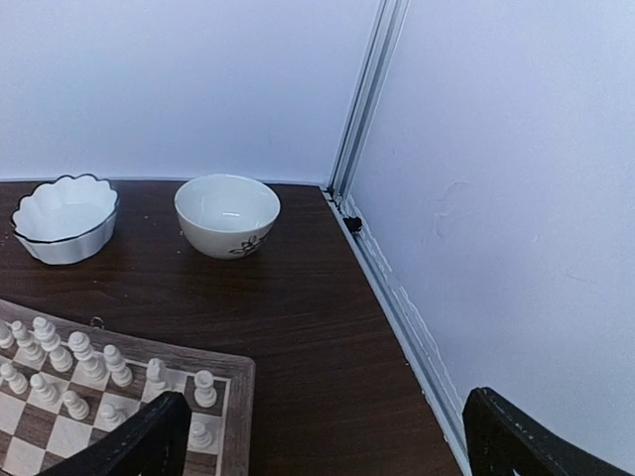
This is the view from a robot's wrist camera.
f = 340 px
- I'd like the distance from the camera to the scalloped bowl near <62, 218>.
A: 24.1 inches
B: 13.3 inches
- B
- Can you tell how far point <174, 357> is from the camera?
A: 9.4 inches
B: 2.4 inches
C: 4.8 inches
- A
- What's the depth of the round bowl near <226, 213> in this frame?
A: 10.2 inches
B: 15.9 inches
- B
